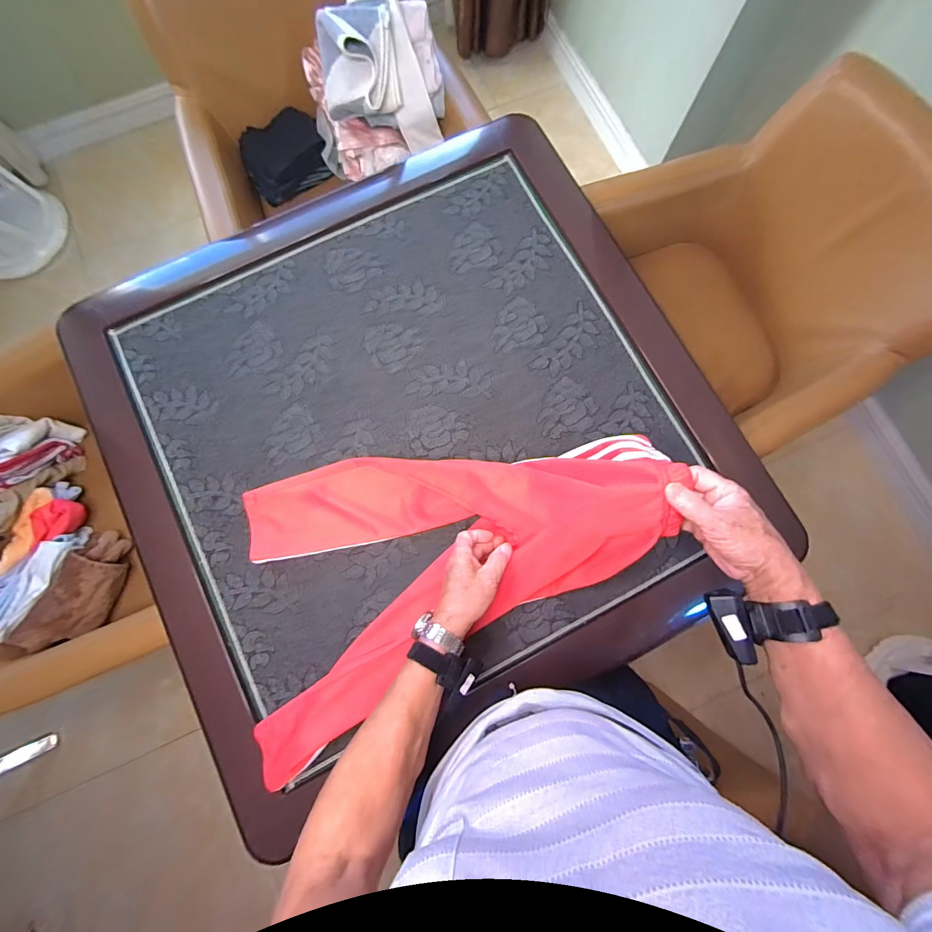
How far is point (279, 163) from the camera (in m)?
0.998
